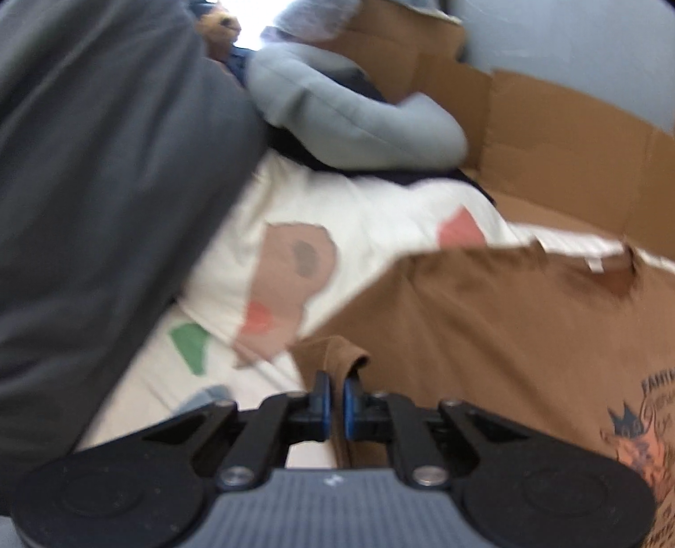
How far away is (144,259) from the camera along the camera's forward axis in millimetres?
233

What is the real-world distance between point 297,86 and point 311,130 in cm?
4.6

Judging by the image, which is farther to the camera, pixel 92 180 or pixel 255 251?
pixel 255 251

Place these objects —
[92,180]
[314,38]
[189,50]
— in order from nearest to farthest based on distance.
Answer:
1. [92,180]
2. [189,50]
3. [314,38]

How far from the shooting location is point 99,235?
0.198 meters

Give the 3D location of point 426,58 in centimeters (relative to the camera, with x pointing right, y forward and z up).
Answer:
(12.9, 38.9, 31.7)

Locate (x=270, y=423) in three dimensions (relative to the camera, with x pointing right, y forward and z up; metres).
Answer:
(-0.018, 0.077, -0.038)

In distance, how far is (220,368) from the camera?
23.9 centimetres

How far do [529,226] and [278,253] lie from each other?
317 millimetres

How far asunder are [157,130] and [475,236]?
11.85 inches

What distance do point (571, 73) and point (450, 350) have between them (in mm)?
457

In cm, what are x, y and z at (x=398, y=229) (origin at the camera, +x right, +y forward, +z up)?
(5.3, 28.4, 3.9)

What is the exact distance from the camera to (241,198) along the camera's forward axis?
295 millimetres

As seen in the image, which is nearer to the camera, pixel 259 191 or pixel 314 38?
pixel 259 191

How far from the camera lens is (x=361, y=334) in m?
0.222

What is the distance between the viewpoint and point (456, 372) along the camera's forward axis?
0.216m

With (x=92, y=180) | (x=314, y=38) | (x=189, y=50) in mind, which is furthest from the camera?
(x=314, y=38)

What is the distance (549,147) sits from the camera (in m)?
0.404

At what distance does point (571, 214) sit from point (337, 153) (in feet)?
1.351

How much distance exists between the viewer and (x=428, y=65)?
1.302 ft

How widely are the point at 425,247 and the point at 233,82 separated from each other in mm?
253

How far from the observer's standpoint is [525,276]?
0.945ft

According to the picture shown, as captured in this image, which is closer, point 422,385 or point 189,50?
point 422,385
